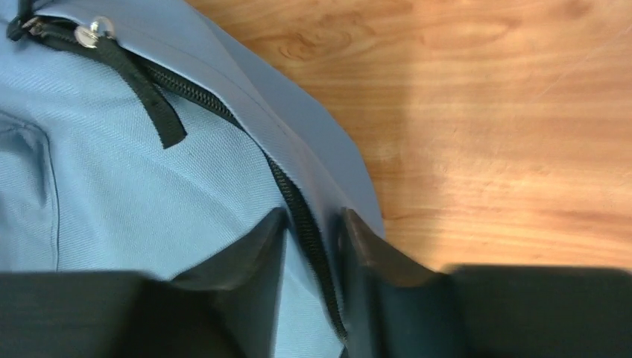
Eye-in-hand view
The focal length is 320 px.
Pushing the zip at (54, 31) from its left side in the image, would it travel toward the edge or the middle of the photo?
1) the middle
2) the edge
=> 1
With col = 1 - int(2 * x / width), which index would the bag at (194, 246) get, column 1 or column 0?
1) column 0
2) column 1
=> 2
